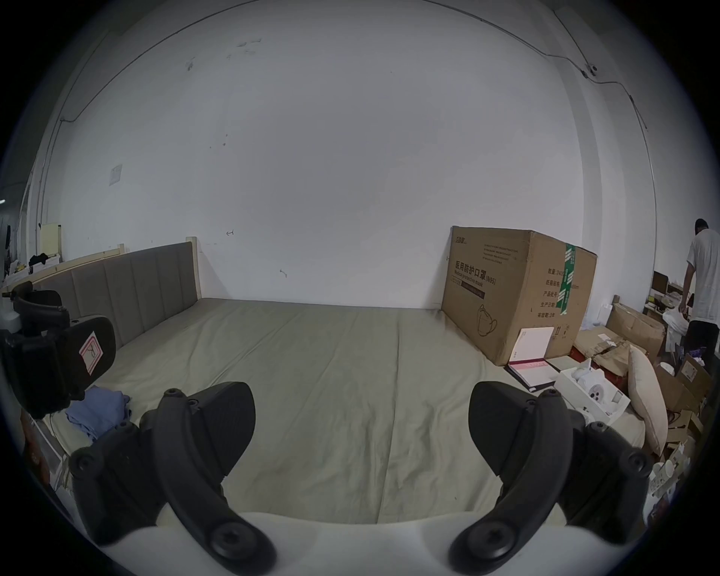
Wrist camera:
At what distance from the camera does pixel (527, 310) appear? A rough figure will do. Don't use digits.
Five hundred ninety-two millimetres
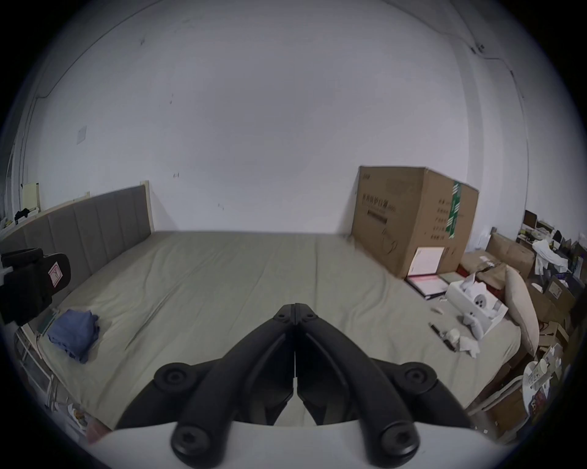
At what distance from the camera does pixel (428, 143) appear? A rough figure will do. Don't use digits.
One thousand ten millimetres
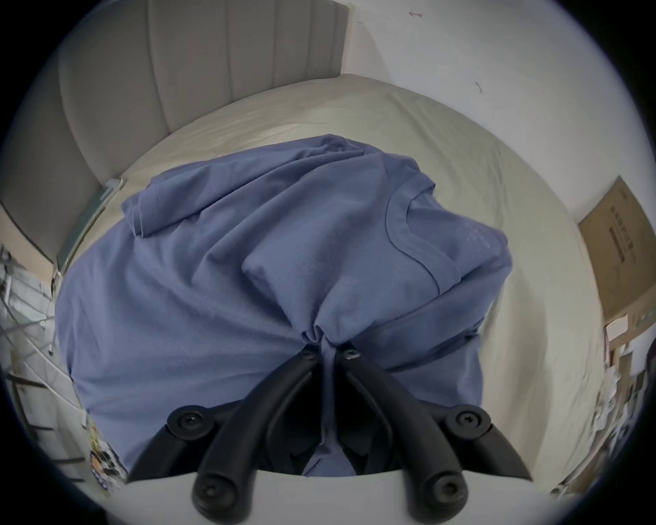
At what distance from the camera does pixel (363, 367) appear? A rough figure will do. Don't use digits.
Seventy-eight millimetres
